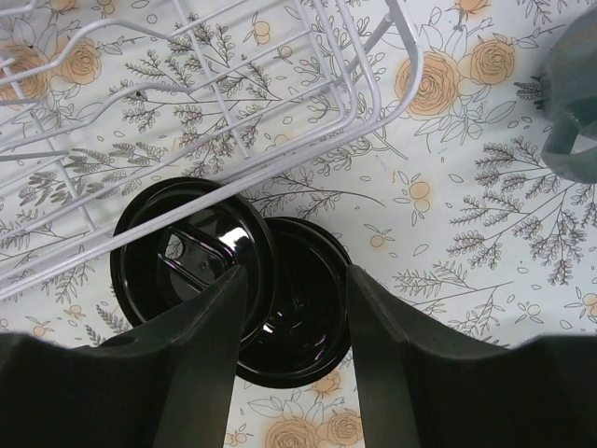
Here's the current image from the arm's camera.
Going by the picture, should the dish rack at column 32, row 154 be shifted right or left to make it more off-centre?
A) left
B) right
A
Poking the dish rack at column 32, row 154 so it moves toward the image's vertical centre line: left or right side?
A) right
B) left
B
